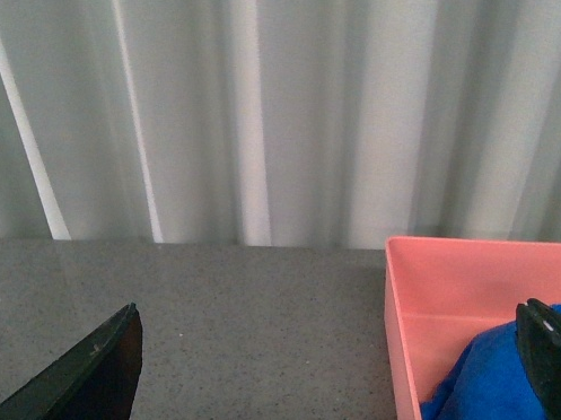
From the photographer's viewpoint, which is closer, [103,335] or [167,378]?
[103,335]

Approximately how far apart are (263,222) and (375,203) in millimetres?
163

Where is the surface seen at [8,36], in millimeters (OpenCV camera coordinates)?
(-327, -209, 538)

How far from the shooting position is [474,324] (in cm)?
51.7

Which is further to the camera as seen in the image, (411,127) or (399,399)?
(411,127)

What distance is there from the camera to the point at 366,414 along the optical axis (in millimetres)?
415

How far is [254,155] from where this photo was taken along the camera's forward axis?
0.604m

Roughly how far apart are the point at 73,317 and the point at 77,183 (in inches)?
8.31

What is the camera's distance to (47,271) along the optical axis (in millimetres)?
624

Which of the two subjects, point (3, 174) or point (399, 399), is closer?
point (399, 399)

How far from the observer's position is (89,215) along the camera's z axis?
0.693 m

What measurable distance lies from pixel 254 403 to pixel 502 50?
46.6cm

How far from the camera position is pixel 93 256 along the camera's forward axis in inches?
25.77

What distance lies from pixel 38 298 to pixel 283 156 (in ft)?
1.205

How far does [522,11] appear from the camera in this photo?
47.8 cm

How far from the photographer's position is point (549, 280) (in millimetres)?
496

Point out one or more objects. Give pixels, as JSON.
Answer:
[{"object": "towel", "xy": [491, 405]}, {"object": "bin", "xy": [487, 270]}]

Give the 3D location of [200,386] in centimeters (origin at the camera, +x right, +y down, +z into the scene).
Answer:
(-8.0, 17.8, 44.9)
